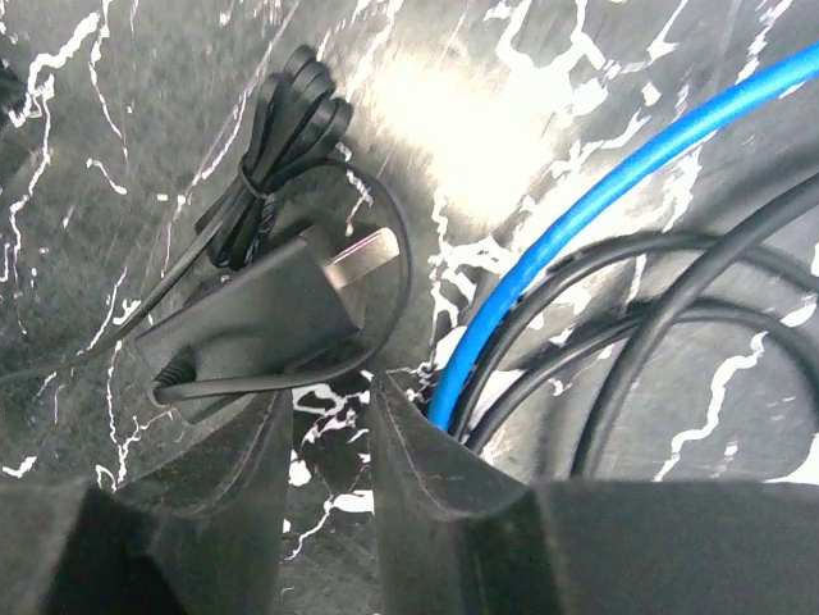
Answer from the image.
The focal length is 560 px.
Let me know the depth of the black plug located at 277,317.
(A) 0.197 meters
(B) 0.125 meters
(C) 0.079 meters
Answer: (B)
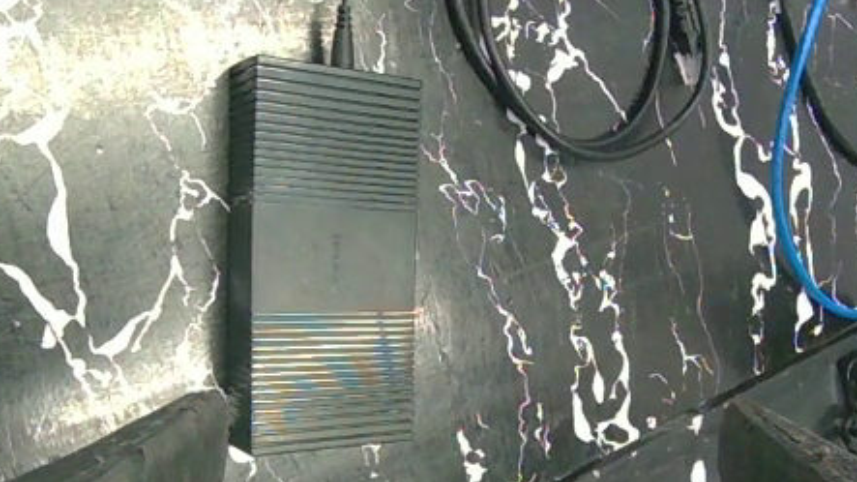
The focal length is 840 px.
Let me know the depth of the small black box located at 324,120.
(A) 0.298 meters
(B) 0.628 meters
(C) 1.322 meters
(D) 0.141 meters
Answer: (A)
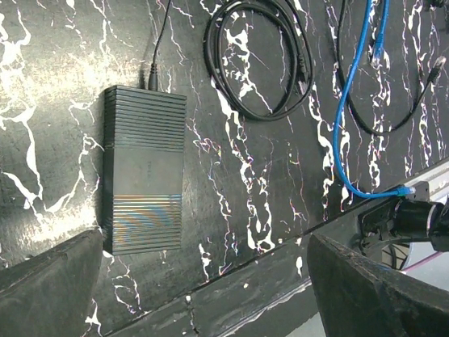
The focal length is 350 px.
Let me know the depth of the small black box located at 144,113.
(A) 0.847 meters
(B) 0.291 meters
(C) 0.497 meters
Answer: (B)
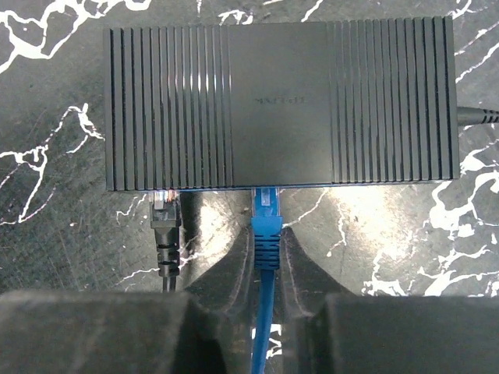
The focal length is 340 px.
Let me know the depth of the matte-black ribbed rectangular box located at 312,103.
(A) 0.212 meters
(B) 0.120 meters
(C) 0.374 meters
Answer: (B)
